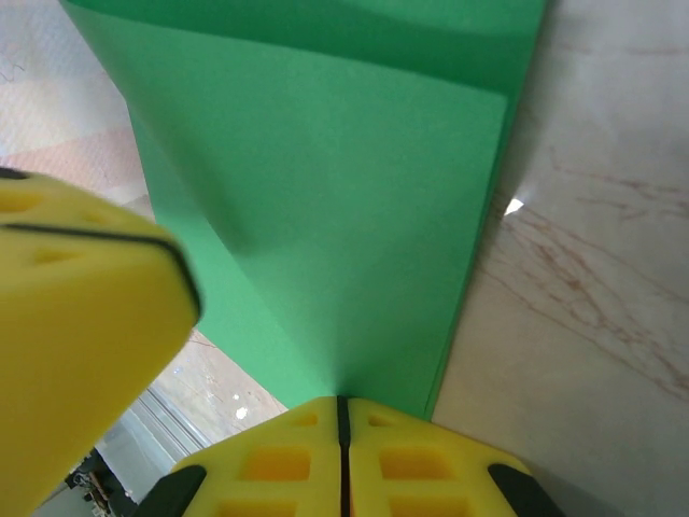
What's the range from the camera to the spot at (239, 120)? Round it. 7cm
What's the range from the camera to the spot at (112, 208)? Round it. 7cm
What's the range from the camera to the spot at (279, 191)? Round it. 8cm
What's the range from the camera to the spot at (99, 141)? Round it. 13cm
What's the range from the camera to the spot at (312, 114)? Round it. 6cm
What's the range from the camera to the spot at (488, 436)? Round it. 7cm
